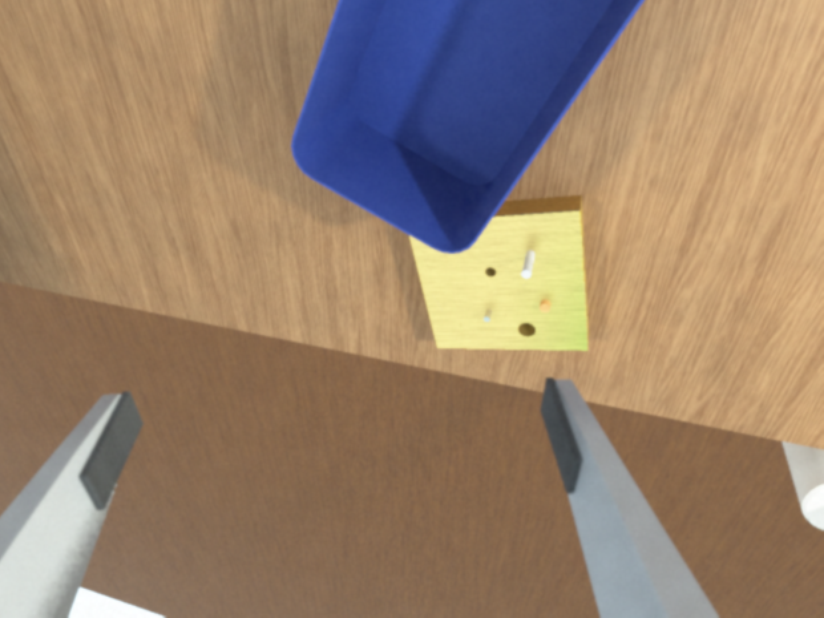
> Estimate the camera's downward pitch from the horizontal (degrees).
Roughly 49°.
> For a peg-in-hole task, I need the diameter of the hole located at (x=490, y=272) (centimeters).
Roughly 1 centimeter.
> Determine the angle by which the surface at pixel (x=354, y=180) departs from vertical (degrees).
Roughly 0°.
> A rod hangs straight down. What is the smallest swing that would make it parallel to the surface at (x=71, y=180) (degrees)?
Roughly 90°.
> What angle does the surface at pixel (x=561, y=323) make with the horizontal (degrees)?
Roughly 0°.
